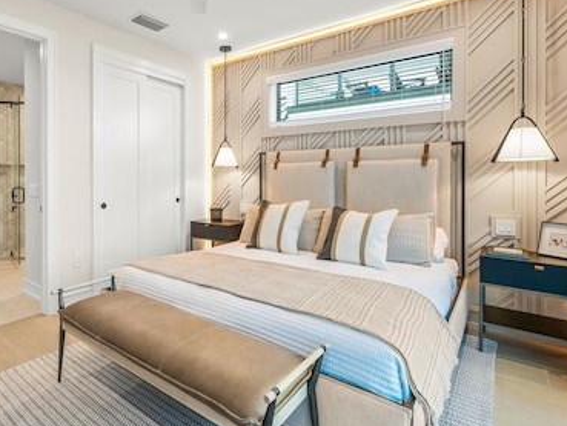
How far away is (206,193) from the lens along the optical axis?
4.84 meters

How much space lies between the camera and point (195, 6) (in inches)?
88.1

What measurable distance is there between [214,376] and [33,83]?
11.2 feet

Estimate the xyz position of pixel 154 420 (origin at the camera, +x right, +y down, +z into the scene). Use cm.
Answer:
(-68, 105, 188)

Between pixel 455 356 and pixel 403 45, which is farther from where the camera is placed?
pixel 403 45

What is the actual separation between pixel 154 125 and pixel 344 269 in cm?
272

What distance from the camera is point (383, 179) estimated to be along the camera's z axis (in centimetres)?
345

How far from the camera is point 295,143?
4.07 meters

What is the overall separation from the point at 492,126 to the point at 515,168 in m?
0.37

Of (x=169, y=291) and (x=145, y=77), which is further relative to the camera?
(x=145, y=77)

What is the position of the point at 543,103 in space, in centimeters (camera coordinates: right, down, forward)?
(187, -84, 312)

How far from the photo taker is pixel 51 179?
2.94 m

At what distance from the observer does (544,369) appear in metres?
2.80

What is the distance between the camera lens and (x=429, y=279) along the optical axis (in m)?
2.56

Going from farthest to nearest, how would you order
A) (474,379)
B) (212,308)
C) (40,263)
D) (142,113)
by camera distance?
(142,113) > (40,263) > (474,379) > (212,308)

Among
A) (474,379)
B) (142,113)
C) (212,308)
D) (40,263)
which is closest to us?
(212,308)

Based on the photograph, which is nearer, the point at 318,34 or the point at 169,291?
the point at 169,291

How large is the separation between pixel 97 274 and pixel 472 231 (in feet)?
11.2

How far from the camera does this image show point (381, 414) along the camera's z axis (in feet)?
5.03

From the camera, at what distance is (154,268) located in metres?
2.41

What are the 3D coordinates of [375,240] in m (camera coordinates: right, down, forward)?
(0.60, 0.18, 2.81)

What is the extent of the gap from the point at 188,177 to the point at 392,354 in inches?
138

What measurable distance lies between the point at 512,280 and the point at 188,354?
2.25m
